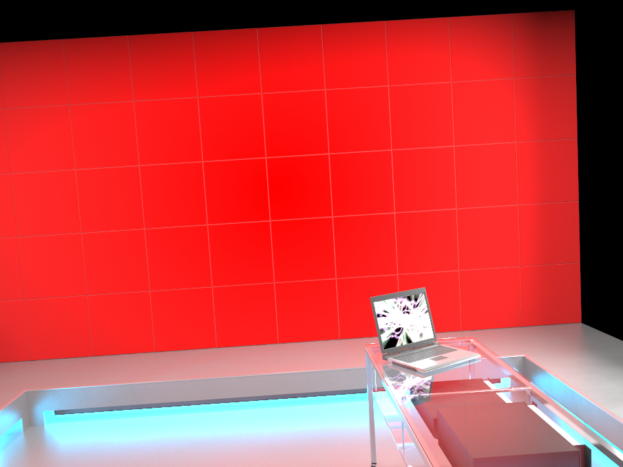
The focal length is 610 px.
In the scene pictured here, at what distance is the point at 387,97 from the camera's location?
191 inches

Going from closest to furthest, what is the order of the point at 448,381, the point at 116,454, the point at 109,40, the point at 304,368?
the point at 448,381
the point at 116,454
the point at 304,368
the point at 109,40

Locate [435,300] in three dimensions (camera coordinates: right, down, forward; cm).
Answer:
(101, 55, 498)

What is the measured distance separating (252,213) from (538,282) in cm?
239

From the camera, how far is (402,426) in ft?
7.60

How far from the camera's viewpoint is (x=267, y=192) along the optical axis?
15.9ft

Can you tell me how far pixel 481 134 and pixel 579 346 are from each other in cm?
177

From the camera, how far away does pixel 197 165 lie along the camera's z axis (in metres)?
4.80

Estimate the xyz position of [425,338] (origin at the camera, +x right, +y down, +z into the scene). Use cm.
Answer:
(54, 50, 291)

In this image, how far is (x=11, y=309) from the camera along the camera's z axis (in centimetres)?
480

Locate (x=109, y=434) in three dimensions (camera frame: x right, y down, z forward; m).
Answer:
(-1.29, 1.29, 3.87)

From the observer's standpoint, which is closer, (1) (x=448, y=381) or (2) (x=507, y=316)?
(1) (x=448, y=381)

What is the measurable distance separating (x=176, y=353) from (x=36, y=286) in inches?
48.9

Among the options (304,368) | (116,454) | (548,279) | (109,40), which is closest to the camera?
(116,454)

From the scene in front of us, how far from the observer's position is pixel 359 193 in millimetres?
4884

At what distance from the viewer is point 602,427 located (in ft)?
10.5

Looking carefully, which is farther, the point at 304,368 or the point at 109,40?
the point at 109,40

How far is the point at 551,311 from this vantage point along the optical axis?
504cm

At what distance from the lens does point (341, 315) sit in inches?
195

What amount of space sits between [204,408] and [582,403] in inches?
95.2

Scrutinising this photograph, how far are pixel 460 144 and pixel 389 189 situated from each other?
2.19ft

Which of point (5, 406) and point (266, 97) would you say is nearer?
point (5, 406)

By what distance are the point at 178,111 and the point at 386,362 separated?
2891 mm
